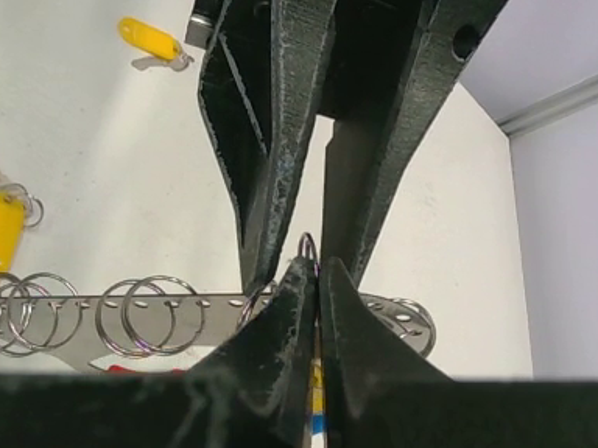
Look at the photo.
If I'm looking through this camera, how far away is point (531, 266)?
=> Around 84.7 cm.
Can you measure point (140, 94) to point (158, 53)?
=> Around 3.9 cm.
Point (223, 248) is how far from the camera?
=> Around 43.1 cm.
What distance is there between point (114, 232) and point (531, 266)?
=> Around 65.2 cm.
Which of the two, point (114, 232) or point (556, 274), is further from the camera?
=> Point (556, 274).
